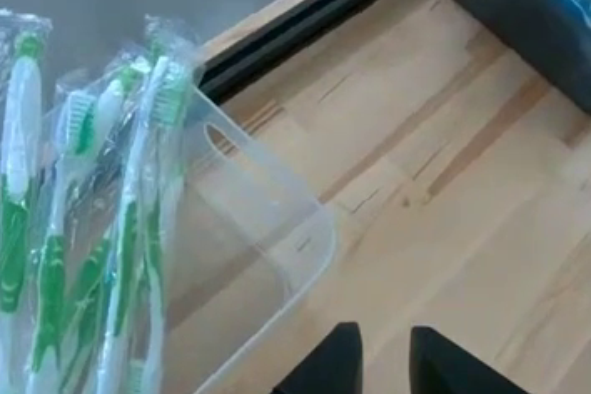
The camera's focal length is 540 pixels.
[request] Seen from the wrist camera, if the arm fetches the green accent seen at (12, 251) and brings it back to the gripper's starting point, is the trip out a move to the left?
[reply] yes
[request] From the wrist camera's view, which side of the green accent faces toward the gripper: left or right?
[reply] right
